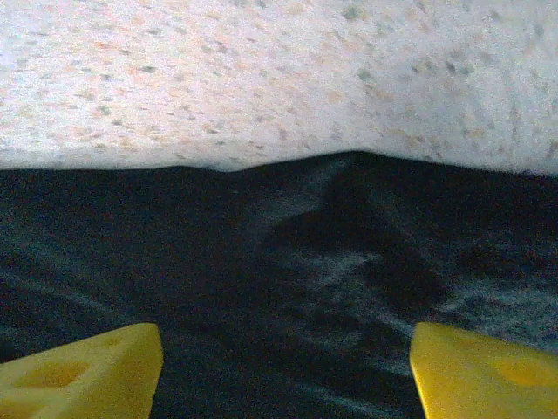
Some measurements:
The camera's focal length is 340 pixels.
What's the camera's distance to the spot at pixel (54, 36)?
A: 24.9 cm B: 13.4 cm
B
I need the actual distance from the spot at pixel (344, 253) to the spot at pixel (84, 378), not the on-screen one.
A: 13.2 cm B: 5.0 cm C: 8.1 cm D: 3.1 cm
C
How far does the spot at pixel (54, 36) sit from the spot at pixel (378, 114)?
A: 12.9 cm B: 27.6 cm
A
Please report the distance between the lens and the spot at pixel (344, 253).
A: 8.1 cm B: 11.7 cm
B
